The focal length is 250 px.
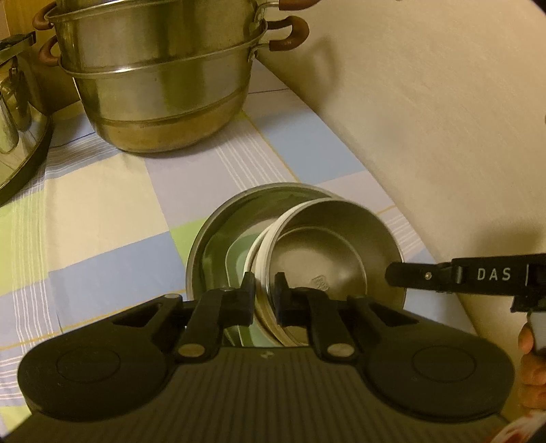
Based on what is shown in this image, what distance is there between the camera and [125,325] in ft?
0.235

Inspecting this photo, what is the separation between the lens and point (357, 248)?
0.617 feet

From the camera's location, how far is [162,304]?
0.284ft

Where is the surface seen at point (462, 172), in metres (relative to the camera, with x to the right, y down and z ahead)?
(0.234, -0.054, 0.235)

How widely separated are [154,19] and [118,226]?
0.221 metres

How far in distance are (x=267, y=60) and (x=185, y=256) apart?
46.3 centimetres

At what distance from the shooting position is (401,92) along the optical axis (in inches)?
10.63

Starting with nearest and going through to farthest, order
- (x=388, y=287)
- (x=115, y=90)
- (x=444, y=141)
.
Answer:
1. (x=388, y=287)
2. (x=115, y=90)
3. (x=444, y=141)

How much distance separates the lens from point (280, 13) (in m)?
0.383

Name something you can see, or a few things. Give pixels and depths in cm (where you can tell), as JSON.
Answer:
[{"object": "cream wall", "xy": [426, 119], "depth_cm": 25.5}, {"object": "wider steel bowl", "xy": [218, 232], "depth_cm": 23.8}, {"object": "checked tablecloth", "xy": [102, 204], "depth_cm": 26.5}, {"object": "pale green dish", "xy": [238, 258]}]

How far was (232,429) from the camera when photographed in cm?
3.6

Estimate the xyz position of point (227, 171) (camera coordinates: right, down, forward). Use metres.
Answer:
(-0.050, -0.059, 0.315)

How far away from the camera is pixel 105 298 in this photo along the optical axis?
21.1 cm

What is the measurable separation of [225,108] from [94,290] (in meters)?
0.265

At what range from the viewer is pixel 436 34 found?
0.183m

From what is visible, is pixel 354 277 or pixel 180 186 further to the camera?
pixel 180 186

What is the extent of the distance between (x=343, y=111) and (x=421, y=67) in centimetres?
16.3

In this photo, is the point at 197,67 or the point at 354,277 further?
the point at 197,67
